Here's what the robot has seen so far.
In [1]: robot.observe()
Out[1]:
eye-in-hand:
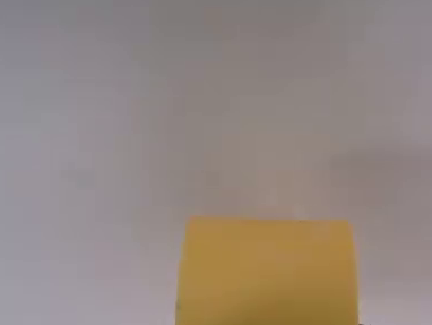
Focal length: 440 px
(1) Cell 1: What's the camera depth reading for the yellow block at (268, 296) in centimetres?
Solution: 7.5
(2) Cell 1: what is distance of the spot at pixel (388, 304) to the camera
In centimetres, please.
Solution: 13.5
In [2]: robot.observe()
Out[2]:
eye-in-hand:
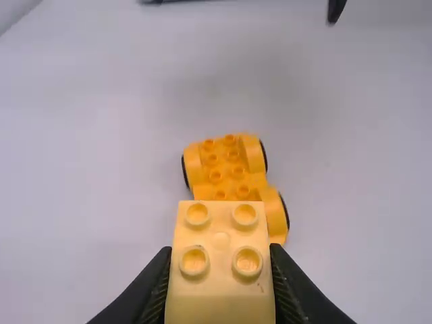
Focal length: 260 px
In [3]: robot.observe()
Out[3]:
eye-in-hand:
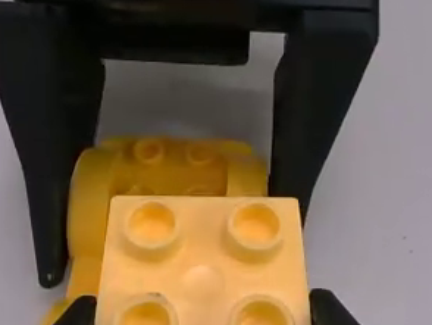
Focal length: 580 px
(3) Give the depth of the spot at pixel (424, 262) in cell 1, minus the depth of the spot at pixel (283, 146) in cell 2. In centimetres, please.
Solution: -9.7
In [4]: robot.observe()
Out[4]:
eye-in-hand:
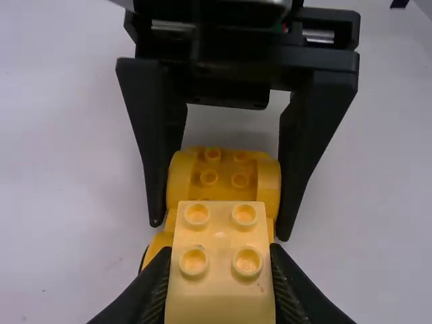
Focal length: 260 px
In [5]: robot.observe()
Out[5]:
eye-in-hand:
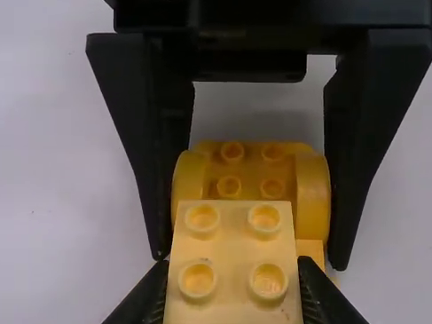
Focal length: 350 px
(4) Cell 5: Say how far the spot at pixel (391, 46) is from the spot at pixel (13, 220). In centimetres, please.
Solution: 16.3
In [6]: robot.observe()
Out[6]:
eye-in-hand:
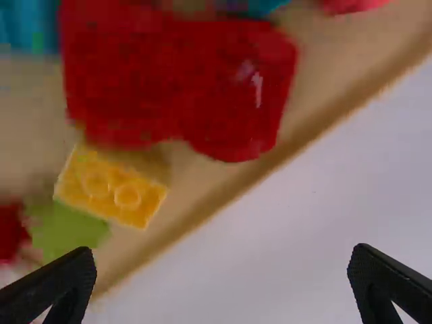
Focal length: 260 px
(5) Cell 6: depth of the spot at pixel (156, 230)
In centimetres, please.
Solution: 16.8
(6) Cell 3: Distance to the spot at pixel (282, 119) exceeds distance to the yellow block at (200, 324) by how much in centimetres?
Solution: 6.2
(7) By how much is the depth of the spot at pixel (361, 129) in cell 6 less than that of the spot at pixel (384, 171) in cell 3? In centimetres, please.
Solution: 5.6
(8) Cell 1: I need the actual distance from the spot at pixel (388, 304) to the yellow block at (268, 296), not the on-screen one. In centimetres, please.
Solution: 7.9
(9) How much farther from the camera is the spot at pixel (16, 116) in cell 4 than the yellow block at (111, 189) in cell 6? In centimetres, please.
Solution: 6.0
